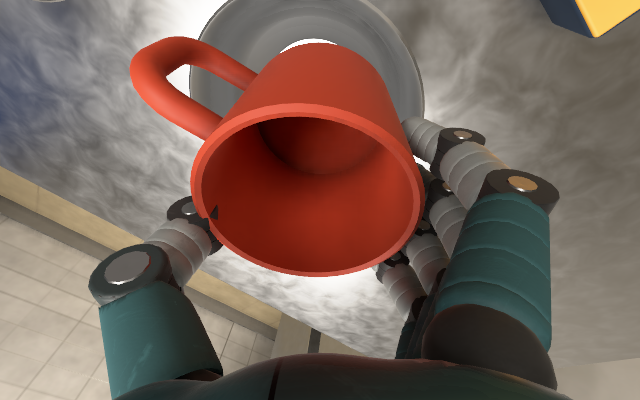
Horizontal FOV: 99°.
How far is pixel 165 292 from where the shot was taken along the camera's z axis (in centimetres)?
8.5

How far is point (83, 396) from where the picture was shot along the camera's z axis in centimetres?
197.6

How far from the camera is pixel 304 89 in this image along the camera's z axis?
87mm

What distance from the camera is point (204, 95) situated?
12.58 inches

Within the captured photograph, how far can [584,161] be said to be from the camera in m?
0.394

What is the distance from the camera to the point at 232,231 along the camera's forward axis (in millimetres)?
128

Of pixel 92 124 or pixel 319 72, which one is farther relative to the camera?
pixel 92 124

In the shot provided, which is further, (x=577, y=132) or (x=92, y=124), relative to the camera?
(x=92, y=124)

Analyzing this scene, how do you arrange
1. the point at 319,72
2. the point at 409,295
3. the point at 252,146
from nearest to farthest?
the point at 319,72 < the point at 409,295 < the point at 252,146

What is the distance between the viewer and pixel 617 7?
217 millimetres

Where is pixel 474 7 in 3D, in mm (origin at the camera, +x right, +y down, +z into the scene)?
(168, -209, 297)

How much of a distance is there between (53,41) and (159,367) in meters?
0.539

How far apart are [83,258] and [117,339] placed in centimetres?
308.4

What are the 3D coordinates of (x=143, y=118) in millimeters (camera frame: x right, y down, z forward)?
(-292, -135, 454)

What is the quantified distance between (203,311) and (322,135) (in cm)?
311.5

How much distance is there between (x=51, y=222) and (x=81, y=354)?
1.120 meters

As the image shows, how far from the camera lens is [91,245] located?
2435mm

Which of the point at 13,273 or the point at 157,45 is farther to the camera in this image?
the point at 13,273

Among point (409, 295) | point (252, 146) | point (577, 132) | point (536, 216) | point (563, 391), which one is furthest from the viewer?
point (563, 391)

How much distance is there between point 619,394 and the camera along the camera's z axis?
5.977 feet

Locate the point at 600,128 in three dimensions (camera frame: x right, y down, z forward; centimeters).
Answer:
(37.0, -9.4, 36.1)

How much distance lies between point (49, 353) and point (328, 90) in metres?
2.942

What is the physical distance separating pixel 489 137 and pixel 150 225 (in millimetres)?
711
